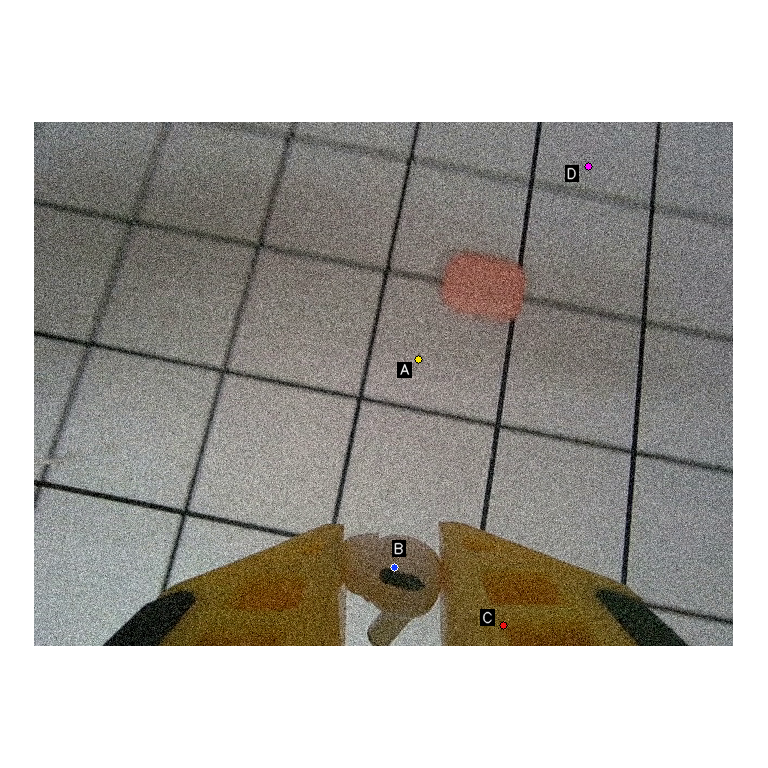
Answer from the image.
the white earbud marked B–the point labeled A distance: 0.24 m
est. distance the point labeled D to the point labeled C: 0.40 m
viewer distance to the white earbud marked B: 0.08 m
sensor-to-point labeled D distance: 0.35 m
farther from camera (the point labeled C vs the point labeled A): The point labeled A
